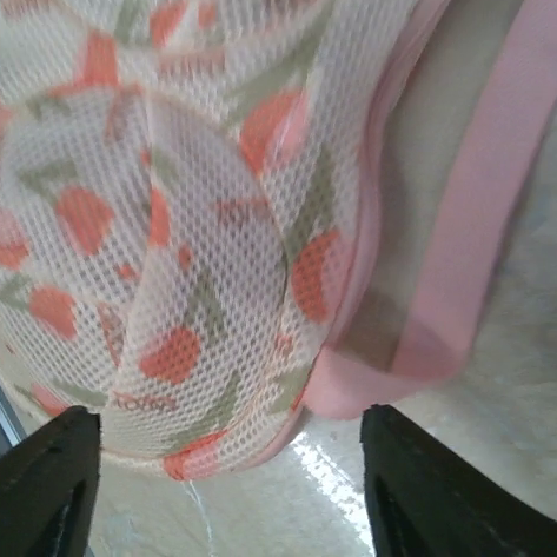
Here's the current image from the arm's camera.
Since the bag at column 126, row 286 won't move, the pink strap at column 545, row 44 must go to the left in the image to meet it.
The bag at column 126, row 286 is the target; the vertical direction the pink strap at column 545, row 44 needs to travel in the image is down.
